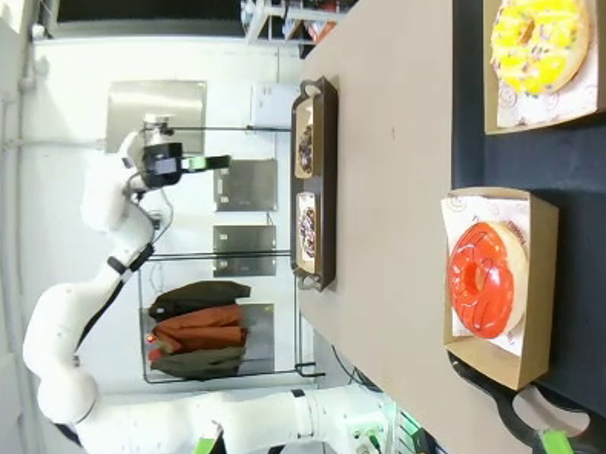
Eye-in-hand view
- Say which is nearer to the lens: the box at [514, 371] or the boxed yellow donut at [553, 45].
A: the boxed yellow donut
B: the box
- A
- How long is the boxed red donut at [500, 232]?
A: 30 centimeters
B: 15 centimeters
- B
